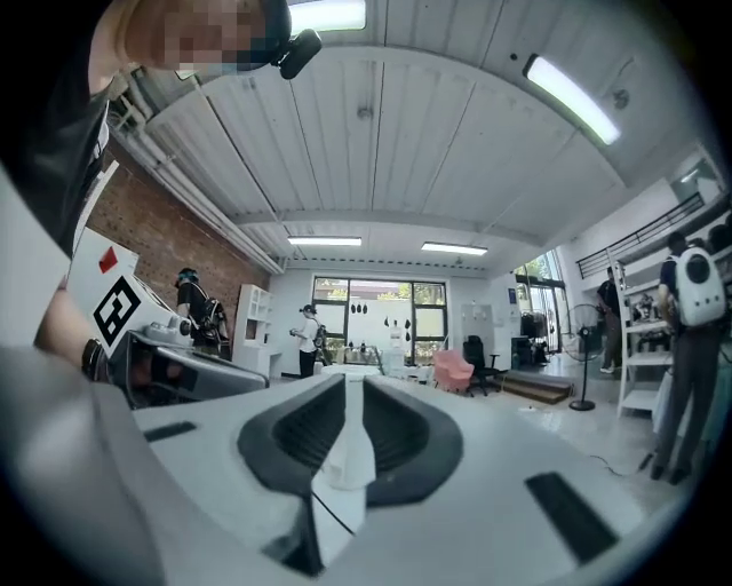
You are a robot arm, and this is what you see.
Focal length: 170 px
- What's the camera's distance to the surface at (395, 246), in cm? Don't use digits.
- three hundred forty-one centimetres
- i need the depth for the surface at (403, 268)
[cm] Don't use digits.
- four hundred twenty centimetres
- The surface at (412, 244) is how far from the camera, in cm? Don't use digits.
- three hundred twenty-five centimetres
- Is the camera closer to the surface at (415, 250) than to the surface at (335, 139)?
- no
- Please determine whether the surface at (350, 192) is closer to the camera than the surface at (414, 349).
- yes
